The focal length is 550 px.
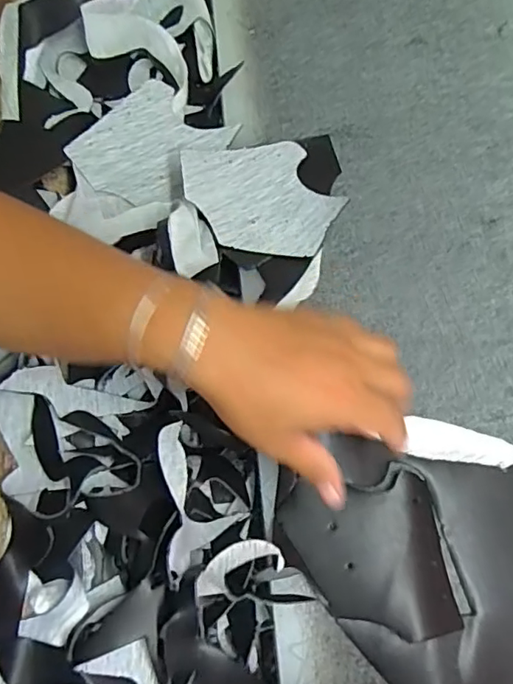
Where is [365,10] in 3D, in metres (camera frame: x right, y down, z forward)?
(0.099, -0.305, 0.516)

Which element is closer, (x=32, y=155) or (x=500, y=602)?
(x=500, y=602)

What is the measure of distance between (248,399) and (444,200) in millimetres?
278

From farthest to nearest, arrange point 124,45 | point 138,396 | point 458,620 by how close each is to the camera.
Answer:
point 124,45, point 138,396, point 458,620

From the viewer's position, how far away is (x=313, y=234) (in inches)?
17.10

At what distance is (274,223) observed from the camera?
17.59 inches

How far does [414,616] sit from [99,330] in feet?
0.914

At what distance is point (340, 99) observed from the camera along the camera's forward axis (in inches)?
19.36

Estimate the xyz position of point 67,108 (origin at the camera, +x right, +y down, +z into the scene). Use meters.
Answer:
(-0.166, -0.203, 0.472)

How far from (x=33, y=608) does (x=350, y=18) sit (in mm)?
560

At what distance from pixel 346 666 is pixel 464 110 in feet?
1.486

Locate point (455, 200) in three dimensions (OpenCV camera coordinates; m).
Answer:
(0.164, -0.118, 0.470)

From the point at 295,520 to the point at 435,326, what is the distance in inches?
7.26

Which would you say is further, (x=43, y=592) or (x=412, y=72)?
(x=412, y=72)

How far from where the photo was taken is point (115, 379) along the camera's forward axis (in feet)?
1.405

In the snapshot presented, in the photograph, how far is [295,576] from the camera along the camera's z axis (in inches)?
15.15

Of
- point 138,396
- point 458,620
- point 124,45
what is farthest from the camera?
point 124,45

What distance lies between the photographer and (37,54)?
1.546 ft

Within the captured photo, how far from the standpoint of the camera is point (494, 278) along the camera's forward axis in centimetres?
45.3

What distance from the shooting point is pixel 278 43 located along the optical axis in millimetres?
506

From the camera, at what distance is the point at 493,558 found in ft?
1.290

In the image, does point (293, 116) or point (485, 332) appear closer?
point (485, 332)

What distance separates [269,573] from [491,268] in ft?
0.958
